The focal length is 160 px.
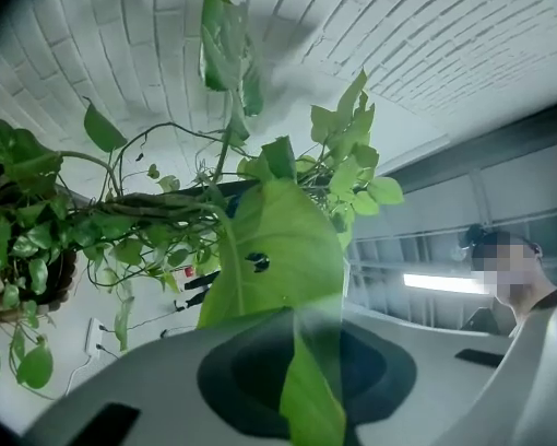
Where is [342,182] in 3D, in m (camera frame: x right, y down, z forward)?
(0.181, -0.120, 0.441)

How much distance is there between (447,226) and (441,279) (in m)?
0.750

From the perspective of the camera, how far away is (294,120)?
2.189 feet

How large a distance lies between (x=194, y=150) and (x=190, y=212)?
1.710ft

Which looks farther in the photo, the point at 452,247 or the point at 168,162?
the point at 452,247

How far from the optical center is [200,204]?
1.258 ft

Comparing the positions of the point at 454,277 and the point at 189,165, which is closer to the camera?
the point at 189,165

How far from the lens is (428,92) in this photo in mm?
472

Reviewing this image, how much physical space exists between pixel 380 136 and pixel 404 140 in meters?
0.343

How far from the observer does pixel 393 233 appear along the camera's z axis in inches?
83.22

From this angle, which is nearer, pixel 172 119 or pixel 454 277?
pixel 172 119

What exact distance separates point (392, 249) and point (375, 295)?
1.276 m

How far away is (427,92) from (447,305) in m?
2.895

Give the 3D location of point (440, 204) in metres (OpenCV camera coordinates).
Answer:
(1.892, -0.221, 1.382)

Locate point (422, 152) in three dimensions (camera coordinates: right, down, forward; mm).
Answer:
(1383, -712, 1176)

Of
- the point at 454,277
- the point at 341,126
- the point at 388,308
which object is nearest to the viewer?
the point at 341,126

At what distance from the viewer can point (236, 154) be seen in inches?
33.22

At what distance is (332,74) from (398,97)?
1.328 feet

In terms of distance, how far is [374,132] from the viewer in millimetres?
885

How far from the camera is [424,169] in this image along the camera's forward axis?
169.8 centimetres

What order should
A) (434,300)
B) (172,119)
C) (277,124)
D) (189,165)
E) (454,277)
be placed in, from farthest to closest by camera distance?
(434,300) > (454,277) > (189,165) > (277,124) > (172,119)

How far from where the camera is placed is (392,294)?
2625 millimetres

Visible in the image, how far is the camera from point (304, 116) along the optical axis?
0.647m
